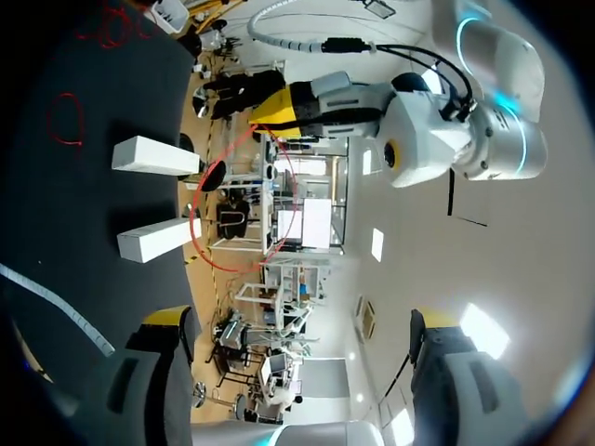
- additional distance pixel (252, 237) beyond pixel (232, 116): 154 centimeters.
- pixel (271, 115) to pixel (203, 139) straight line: 224 centimeters.
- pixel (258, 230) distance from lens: 400 centimeters.
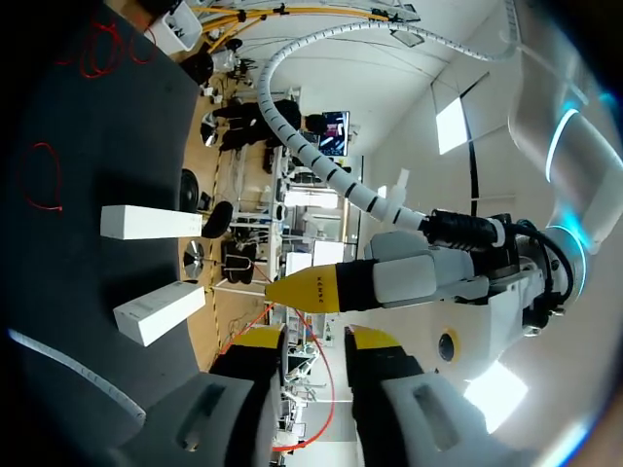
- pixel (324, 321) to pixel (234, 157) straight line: 405 centimeters.
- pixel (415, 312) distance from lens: 258 centimeters.
